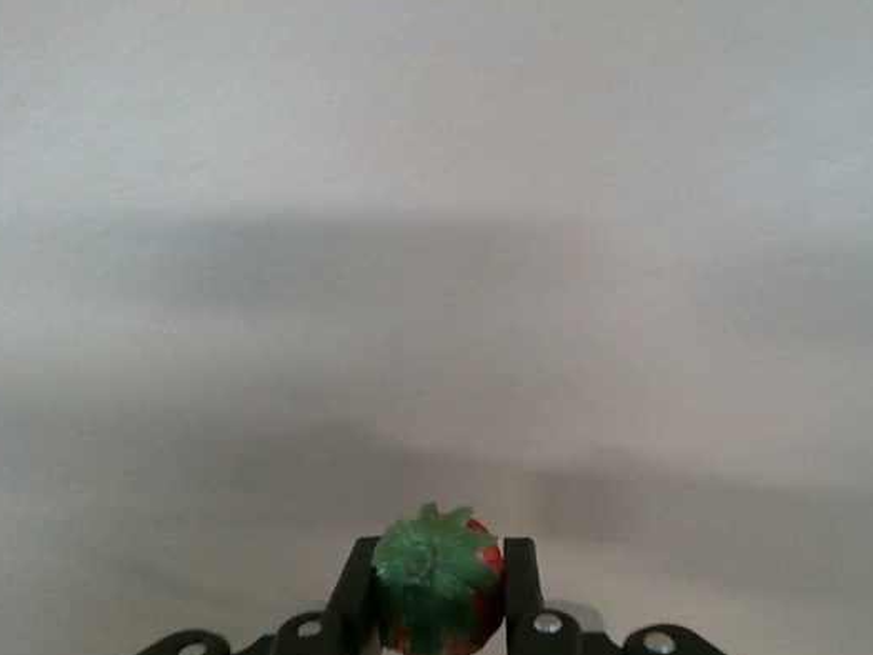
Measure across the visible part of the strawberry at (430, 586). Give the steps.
Physical size ≈ 2.8 cm
Edge pixels: (372, 586), (503, 586)
Apparent size = 503 − 372 = 131 px
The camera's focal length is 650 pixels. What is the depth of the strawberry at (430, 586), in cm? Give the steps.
Depth = focal length × physical size ÷ apparent size = 650 × 2.8 ÷ 131 = 13.9 cm
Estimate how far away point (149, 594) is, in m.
0.254
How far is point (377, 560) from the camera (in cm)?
14.2
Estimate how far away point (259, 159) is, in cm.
21.4
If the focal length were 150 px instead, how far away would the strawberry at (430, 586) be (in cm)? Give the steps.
Depth = focal length × physical size ÷ apparent size = 150 × 2.8 ÷ 131 = 3.2 cm
